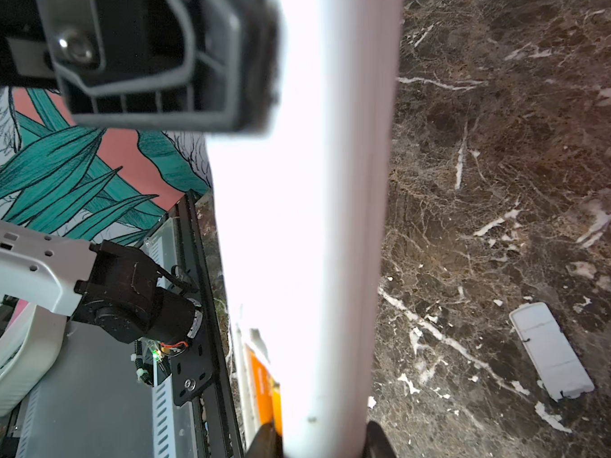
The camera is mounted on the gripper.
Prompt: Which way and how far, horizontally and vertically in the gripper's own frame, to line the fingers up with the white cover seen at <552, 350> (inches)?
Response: You'd move 6.5 in to the right and 2.2 in down.

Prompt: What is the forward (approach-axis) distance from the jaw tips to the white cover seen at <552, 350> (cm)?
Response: Still 9.9 cm.

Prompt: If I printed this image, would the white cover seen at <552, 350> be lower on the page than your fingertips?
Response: No.

